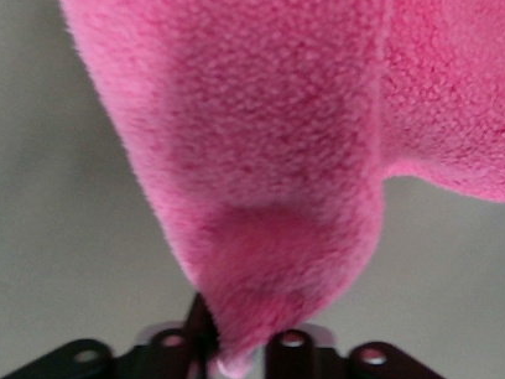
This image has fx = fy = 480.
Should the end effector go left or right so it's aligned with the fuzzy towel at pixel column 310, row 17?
Right

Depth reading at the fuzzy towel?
Approximately 100 mm

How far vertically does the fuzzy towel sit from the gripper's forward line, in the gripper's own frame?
Up 89 mm

